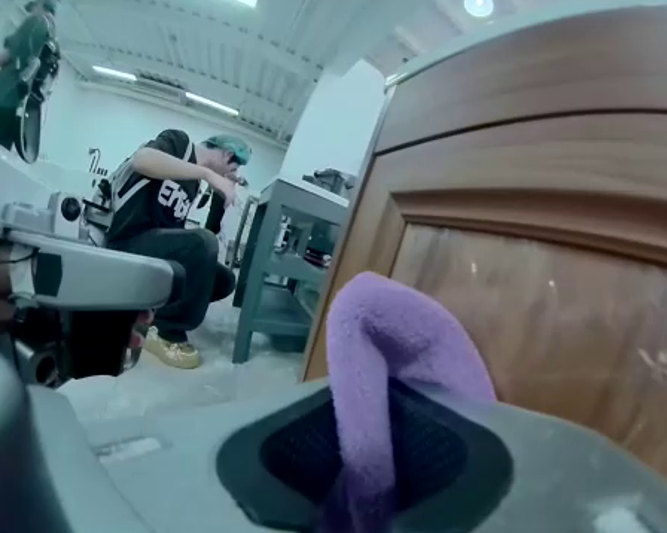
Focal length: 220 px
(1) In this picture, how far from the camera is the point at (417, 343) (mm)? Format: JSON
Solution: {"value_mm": 85}
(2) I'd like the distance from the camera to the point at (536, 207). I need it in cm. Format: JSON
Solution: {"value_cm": 6.2}
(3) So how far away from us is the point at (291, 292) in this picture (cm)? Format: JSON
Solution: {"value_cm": 160.2}
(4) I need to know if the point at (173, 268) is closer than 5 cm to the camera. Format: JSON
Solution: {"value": false}
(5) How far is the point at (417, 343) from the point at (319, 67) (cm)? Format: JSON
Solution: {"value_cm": 392.2}
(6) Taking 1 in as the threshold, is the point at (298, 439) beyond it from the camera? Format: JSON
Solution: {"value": true}
